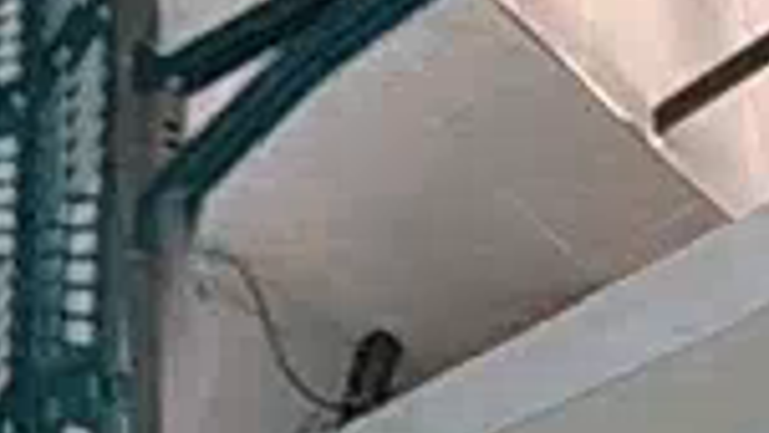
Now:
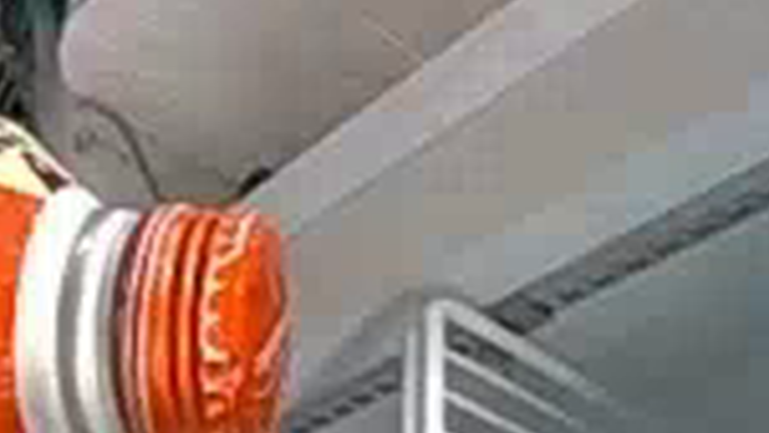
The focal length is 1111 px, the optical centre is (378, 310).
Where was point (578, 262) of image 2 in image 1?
out of view
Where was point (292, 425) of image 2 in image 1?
out of view
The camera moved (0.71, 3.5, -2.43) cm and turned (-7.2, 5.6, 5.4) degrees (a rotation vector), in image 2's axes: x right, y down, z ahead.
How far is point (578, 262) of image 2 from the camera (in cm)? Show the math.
Same point in image 1: out of view, so can't triangulate
Depth by eye: about 40.0 cm
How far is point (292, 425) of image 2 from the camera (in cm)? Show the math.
Same point in image 1: out of view, so can't triangulate
Depth by eye: about 51.0 cm
